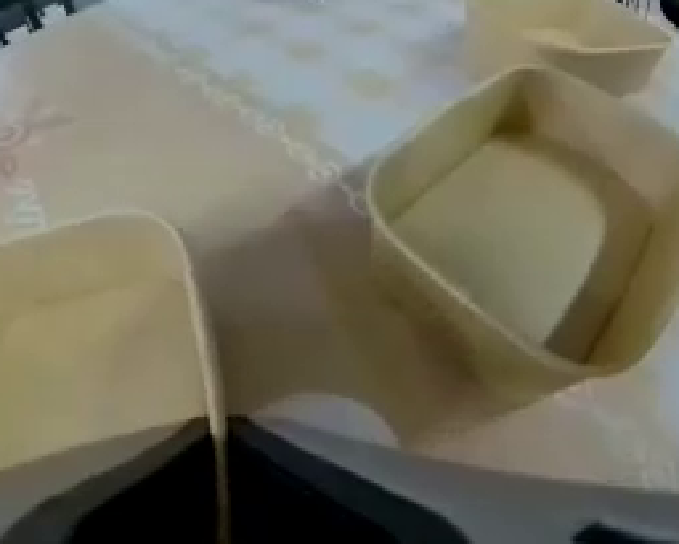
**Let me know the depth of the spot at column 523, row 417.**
About 15.0 centimetres

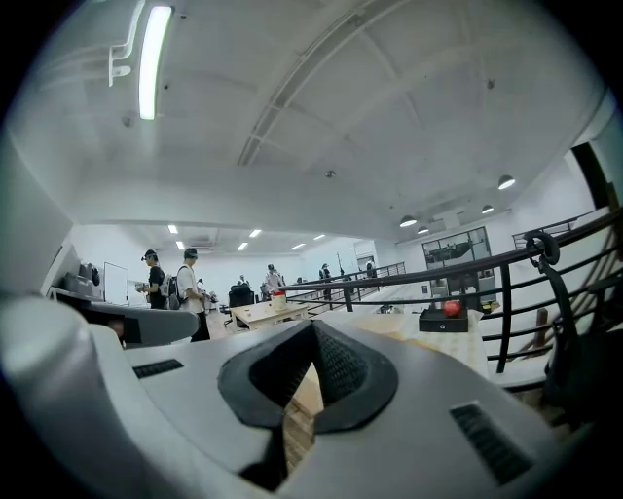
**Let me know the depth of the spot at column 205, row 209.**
About 203.7 centimetres

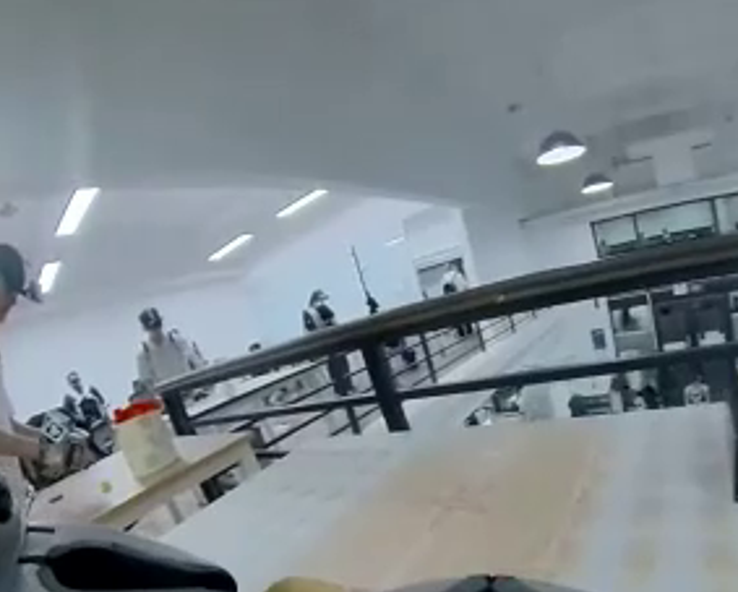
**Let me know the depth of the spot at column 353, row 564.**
About 40.5 centimetres

